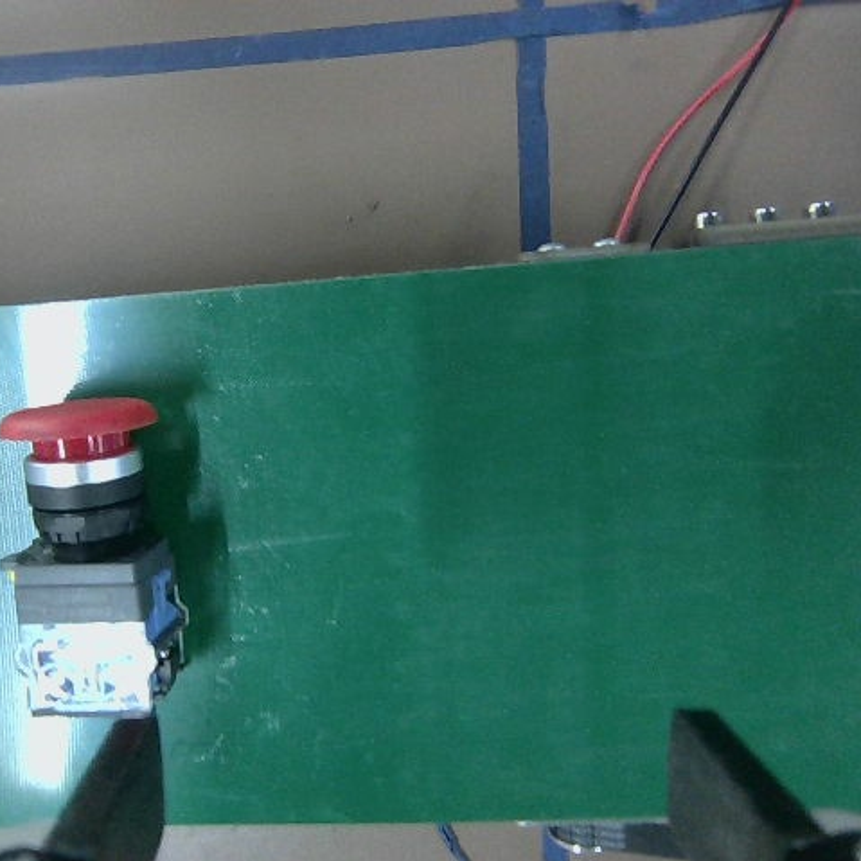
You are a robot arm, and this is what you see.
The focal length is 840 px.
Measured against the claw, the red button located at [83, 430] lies left.
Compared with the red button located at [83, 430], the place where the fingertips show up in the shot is lower.
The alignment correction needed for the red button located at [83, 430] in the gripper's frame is 0.079 m left and 0.052 m up.
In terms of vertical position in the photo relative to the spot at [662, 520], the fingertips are further down.
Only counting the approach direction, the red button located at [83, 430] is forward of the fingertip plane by 0.059 m.
